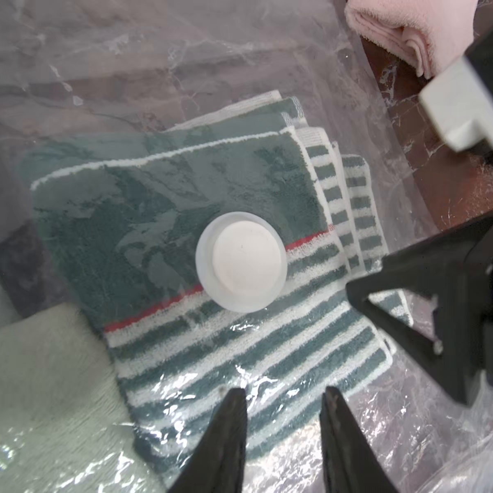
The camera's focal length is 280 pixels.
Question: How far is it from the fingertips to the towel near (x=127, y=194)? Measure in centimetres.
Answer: 11.8 cm

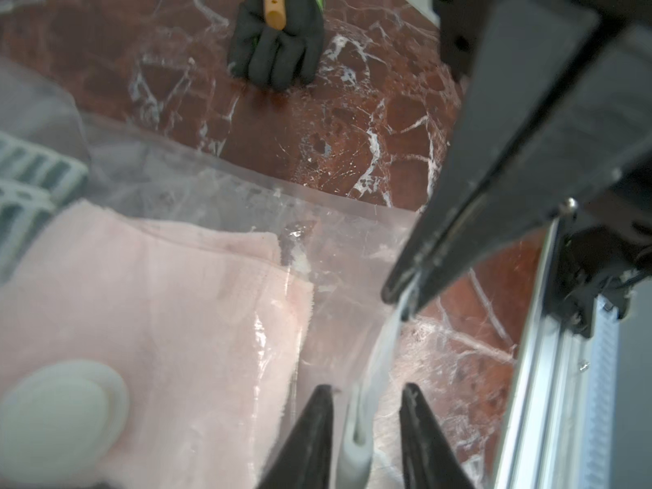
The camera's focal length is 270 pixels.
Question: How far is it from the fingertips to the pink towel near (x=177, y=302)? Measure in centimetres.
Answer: 15.6 cm

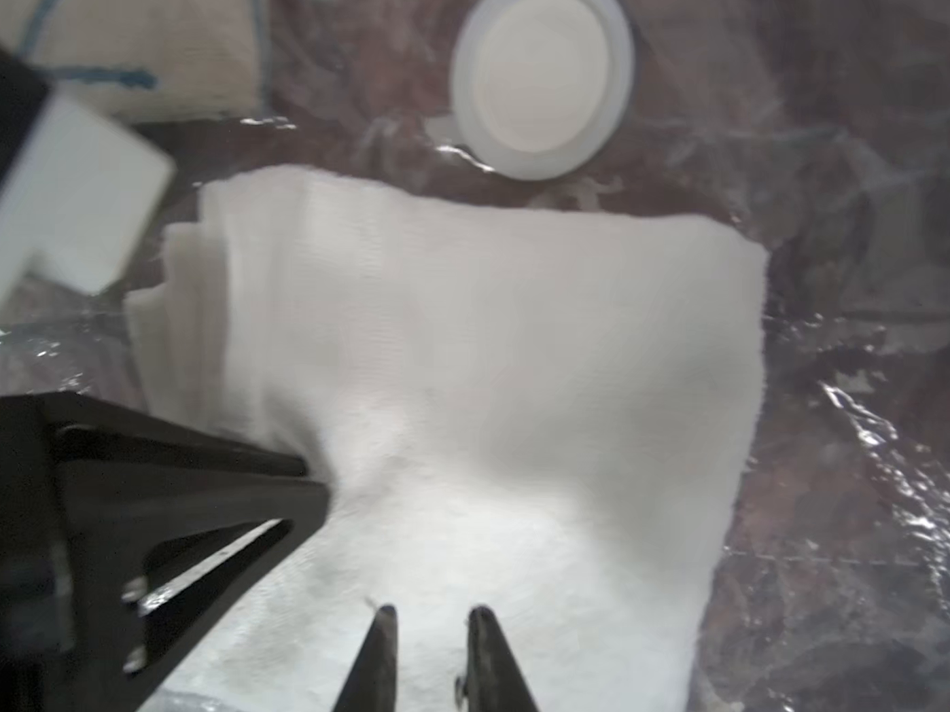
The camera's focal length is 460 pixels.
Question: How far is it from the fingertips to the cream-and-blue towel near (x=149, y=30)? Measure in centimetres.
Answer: 21.6 cm

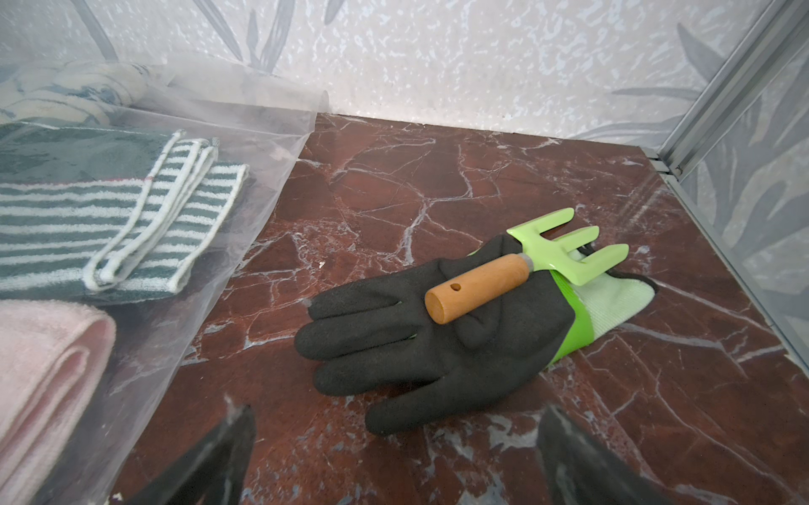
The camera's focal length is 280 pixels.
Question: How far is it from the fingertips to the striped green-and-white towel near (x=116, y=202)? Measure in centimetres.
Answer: 27.7 cm

